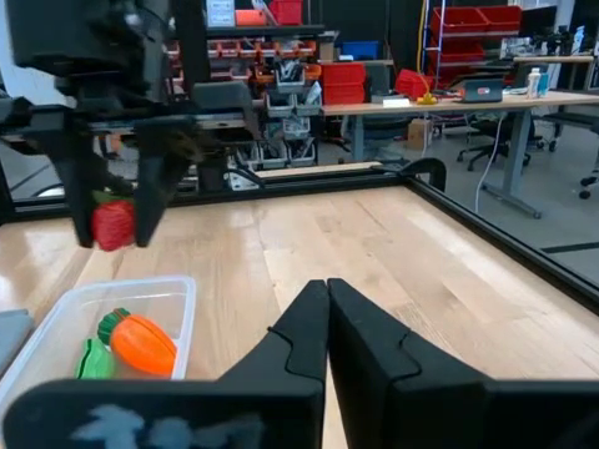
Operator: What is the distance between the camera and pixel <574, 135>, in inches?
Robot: Around 208.7 inches.
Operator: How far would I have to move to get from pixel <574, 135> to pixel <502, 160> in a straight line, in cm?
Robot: roughly 196.5 centimeters
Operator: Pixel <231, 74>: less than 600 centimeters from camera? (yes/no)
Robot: yes
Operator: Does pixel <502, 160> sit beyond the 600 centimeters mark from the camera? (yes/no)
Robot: no
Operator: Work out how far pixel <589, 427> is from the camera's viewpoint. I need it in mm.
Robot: Approximately 36 millimeters.
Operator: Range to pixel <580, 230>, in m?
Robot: Approximately 2.770 meters.
